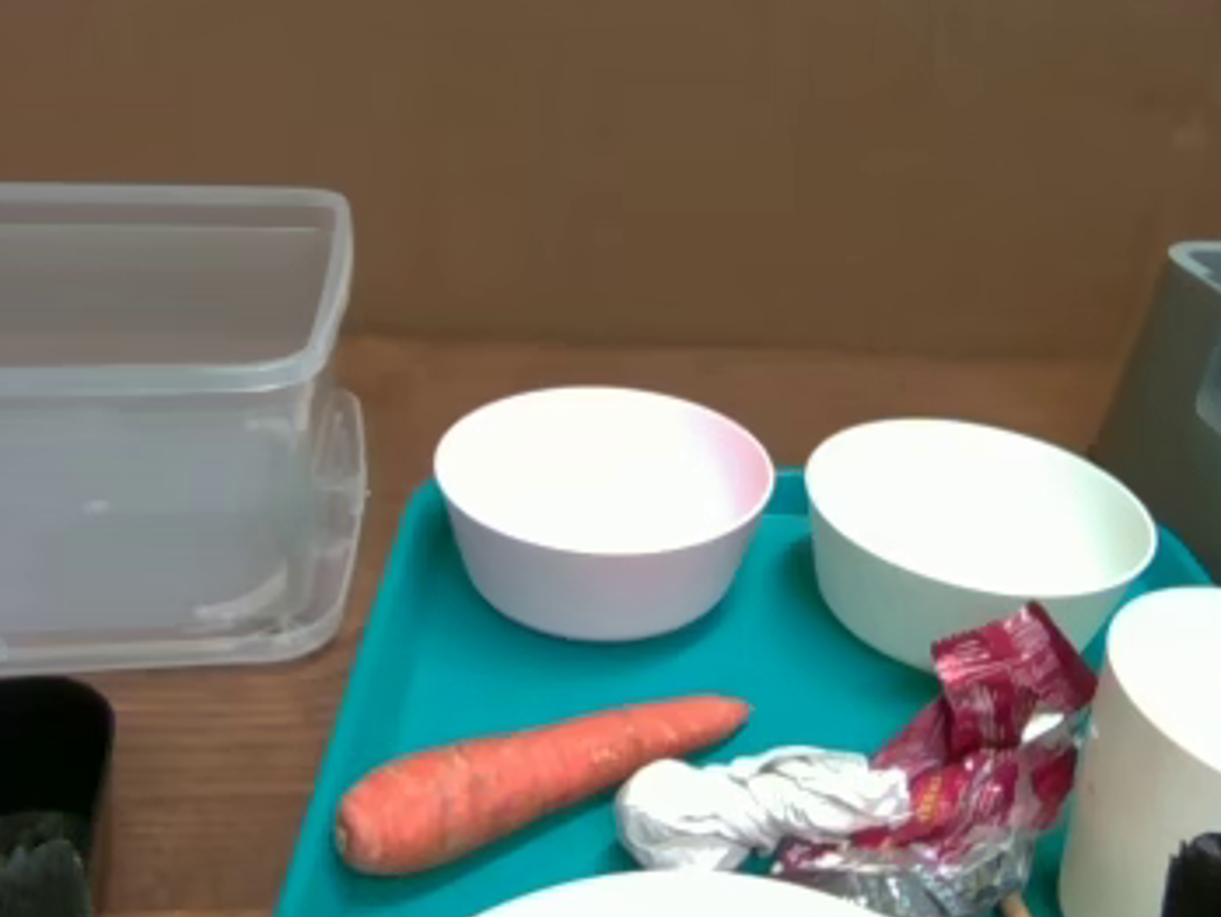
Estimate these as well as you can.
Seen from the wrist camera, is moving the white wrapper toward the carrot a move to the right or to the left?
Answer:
left
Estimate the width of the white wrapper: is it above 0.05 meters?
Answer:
no
